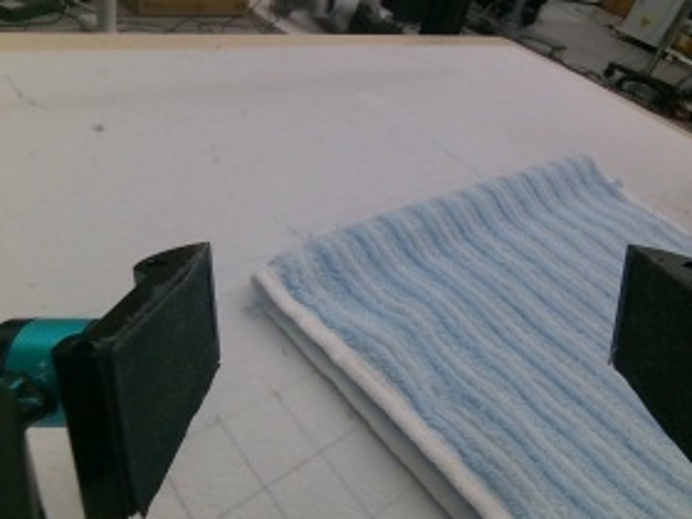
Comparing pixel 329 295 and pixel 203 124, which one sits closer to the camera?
pixel 329 295

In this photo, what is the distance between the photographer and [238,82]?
1.139 feet

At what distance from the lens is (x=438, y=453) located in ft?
0.548

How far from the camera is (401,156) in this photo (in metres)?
0.325

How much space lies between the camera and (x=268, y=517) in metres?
0.141

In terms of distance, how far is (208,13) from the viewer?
232.2cm

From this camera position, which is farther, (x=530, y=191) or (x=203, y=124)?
(x=530, y=191)

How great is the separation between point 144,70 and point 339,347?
233mm

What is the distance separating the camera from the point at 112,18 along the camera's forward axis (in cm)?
177.4

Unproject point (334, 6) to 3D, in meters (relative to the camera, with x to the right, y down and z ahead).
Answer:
(-0.048, -1.131, 2.372)

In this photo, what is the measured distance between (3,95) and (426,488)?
266 millimetres

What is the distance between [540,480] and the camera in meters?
0.169

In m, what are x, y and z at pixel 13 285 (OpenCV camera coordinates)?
(-0.109, 0.009, 0.180)

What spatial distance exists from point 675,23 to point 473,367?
4.049 m

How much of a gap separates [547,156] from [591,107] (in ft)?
0.570

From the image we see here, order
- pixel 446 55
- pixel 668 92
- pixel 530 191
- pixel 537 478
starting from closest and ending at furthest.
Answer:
1. pixel 537 478
2. pixel 530 191
3. pixel 446 55
4. pixel 668 92

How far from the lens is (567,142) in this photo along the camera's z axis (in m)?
0.420
